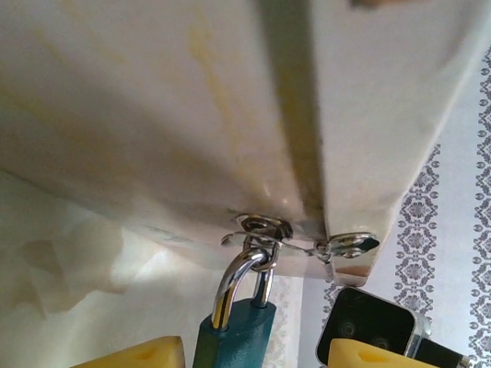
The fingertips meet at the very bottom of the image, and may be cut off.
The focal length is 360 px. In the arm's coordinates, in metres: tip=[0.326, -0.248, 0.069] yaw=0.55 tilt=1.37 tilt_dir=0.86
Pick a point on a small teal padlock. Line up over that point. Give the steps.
Small teal padlock: at (231, 355)
Going straight down, the gripper lands at: (246, 354)
Gap right in the image ≈ -0.005 m
Gap up in the image ≈ 0.003 m
Image right, in the arm's axes = (cos(yaw), sin(yaw)) = (cos(0.55), sin(0.55)) = (0.853, 0.523)
Image up, in the arm's axes = (-sin(yaw), cos(yaw)) = (-0.523, 0.853)
Move = gap right × image right + gap up × image up = -0.005 × (0.853, 0.523) + 0.003 × (-0.523, 0.853) = (-0.006, 0.000) m
Goal = tip + move = (0.326, -0.248) + (-0.006, 0.000) = (0.320, -0.248) m
Length of the move = √((-0.006)² + 0.000²) = 0.006 m
Lined up before moving (within 0.02 m)? 0.006 < 0.02, so yes
